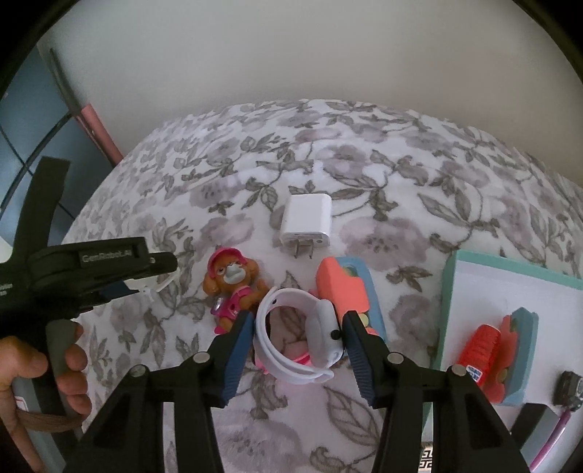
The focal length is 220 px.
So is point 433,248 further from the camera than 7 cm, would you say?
Yes.
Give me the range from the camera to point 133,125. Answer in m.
0.70
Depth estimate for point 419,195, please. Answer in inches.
8
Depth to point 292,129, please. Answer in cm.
31
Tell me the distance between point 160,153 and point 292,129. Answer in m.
0.33
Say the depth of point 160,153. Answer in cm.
41
